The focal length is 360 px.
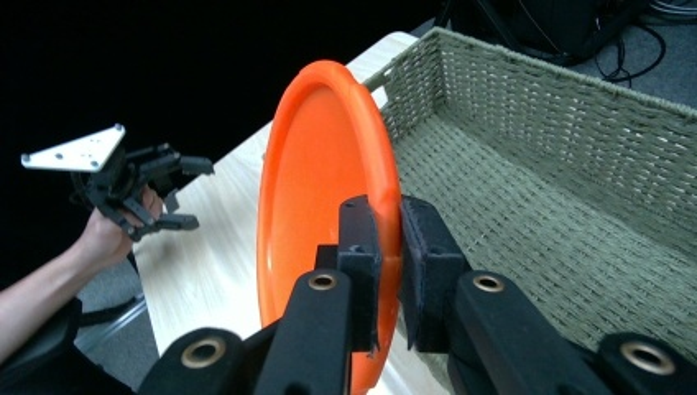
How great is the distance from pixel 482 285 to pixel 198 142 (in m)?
1.227

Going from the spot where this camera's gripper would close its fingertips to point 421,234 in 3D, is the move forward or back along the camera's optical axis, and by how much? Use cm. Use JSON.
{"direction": "back", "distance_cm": 3.1}

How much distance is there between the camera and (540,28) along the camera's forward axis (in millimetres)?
1314

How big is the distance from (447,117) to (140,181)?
1.330ft

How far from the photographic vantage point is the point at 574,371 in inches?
1.89

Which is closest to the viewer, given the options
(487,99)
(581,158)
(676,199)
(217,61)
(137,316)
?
(676,199)

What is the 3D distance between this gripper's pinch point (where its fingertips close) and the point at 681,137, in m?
0.297

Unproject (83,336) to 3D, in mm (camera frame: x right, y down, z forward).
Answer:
(-1059, 556, 1416)

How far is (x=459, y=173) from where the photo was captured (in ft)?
1.423

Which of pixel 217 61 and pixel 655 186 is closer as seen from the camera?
pixel 655 186

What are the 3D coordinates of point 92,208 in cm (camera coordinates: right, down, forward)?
(-30.7, 1.3, 42.7)

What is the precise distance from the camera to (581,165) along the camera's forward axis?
371 millimetres

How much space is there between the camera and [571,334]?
302 mm

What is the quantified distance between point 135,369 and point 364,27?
5.068ft

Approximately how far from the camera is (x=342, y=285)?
0.069 metres

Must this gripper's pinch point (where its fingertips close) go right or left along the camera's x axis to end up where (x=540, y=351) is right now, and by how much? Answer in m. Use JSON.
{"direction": "right", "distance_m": 0.019}

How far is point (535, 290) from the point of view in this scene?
13.05 inches

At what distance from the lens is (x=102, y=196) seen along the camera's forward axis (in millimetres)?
408

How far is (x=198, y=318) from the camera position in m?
0.452

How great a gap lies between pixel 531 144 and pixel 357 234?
39.7cm

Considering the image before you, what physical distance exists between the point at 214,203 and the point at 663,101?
1.809 feet

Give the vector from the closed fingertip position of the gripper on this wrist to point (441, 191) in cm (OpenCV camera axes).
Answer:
(10.3, -1.3, 31.6)

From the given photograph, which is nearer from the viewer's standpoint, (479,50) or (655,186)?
(655,186)

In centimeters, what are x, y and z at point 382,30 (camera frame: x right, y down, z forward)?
(13.9, -67.7, 144.6)

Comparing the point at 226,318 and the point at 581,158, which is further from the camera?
the point at 226,318

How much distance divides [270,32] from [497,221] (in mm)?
1022

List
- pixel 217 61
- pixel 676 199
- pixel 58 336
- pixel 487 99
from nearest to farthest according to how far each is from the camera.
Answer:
1. pixel 676 199
2. pixel 487 99
3. pixel 58 336
4. pixel 217 61
